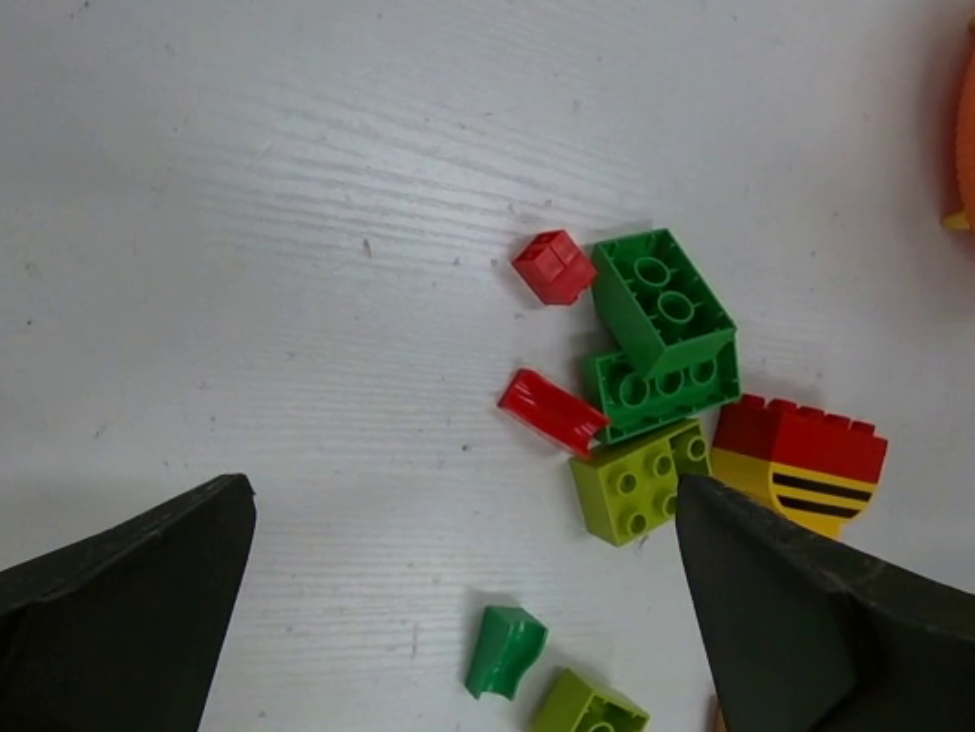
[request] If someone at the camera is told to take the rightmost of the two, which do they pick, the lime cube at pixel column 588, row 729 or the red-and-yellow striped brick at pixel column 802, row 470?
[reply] The red-and-yellow striped brick
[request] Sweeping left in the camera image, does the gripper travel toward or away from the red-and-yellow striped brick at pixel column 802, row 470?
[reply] Away from
